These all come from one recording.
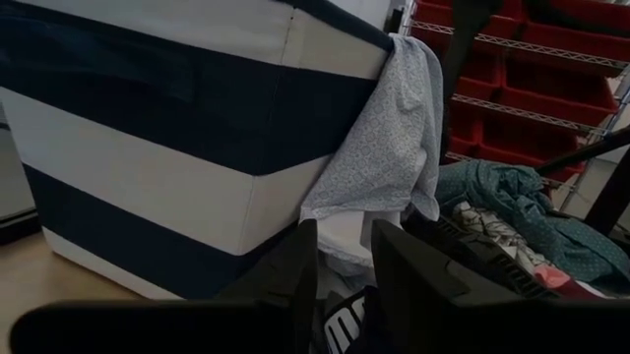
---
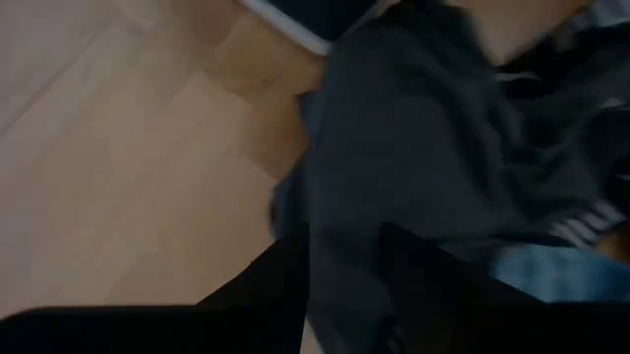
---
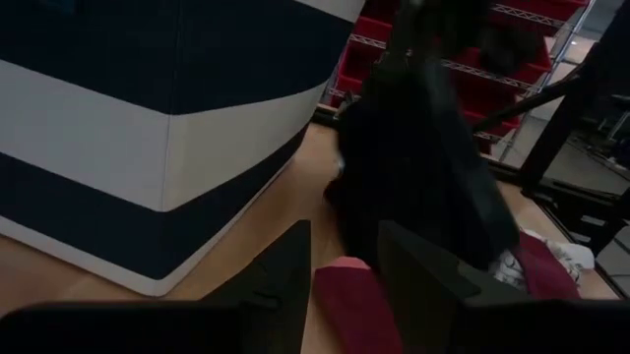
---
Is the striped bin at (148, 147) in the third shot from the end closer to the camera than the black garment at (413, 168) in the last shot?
yes

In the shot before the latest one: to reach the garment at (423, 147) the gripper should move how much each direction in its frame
4.5 centimeters right; 1.5 centimeters up; 6.5 centimeters forward

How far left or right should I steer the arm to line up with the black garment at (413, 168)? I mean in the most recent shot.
9.2 centimeters right

